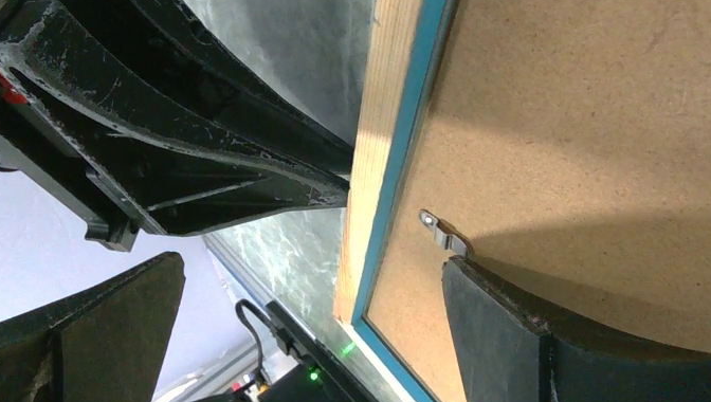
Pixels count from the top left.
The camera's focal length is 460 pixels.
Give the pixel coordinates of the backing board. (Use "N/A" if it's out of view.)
(614, 88)
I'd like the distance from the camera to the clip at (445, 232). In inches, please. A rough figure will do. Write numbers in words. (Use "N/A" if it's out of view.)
six inches
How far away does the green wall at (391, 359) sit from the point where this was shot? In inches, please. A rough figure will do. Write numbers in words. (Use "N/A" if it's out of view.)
N/A
